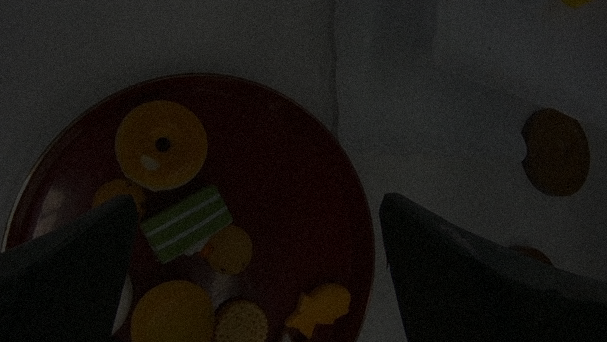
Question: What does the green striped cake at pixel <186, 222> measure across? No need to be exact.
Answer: 4cm

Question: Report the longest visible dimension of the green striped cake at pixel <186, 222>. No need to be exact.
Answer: 7cm

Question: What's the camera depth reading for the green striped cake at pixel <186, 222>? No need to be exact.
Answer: 33cm

